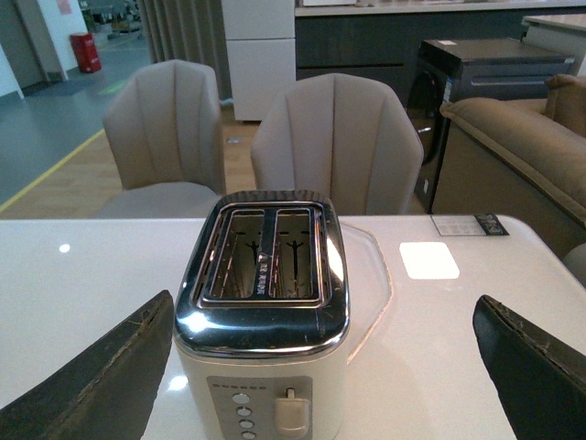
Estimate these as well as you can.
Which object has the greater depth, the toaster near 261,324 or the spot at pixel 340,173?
The spot at pixel 340,173, by depth.
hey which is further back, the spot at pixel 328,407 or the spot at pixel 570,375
The spot at pixel 328,407 is deeper.
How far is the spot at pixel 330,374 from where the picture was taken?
The camera is 29.7 cm from the spot at pixel 330,374.
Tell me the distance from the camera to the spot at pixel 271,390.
It's 28.9 cm away.
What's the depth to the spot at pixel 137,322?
8.3 cm or so.
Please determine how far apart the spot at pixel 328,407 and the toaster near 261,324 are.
Estimated: 11.0 cm.
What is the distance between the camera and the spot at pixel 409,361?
About 47.7 cm from the camera.
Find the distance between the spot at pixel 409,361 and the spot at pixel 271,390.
Straight line: 25.8 cm.
